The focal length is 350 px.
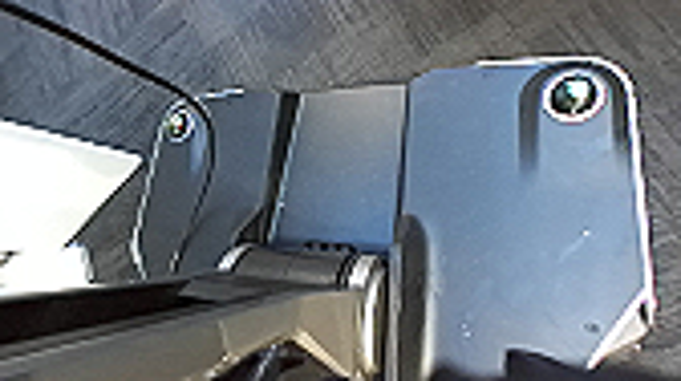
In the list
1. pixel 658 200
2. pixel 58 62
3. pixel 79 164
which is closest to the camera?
pixel 658 200

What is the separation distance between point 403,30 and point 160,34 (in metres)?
0.670

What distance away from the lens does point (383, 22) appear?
71.3 cm

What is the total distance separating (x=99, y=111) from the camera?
0.992 m

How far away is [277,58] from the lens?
2.604 feet

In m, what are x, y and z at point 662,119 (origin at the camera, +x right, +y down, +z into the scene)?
(0.507, -0.113, 0.535)

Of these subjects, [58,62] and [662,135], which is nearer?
[662,135]

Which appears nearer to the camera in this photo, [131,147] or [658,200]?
[658,200]

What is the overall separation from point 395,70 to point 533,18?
0.249m

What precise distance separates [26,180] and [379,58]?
751 mm

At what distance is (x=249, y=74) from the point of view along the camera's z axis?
0.818 meters

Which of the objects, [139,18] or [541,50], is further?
[139,18]

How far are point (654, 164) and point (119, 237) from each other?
1.111 m

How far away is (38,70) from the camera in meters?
1.125

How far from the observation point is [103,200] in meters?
0.890

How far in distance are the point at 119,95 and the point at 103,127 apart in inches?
3.98

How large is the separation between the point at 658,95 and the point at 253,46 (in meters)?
0.768

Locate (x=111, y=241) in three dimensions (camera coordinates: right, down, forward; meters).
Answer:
(-0.569, 0.123, 0.915)

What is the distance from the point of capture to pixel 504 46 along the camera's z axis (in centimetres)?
62.8

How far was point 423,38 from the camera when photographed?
2.234 feet

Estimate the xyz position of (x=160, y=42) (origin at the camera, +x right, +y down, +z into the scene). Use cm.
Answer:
(-46.2, -40.9, 95.3)

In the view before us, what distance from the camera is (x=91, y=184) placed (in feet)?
2.694

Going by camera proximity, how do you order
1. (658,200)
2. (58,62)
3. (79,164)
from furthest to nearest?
(58,62) → (79,164) → (658,200)
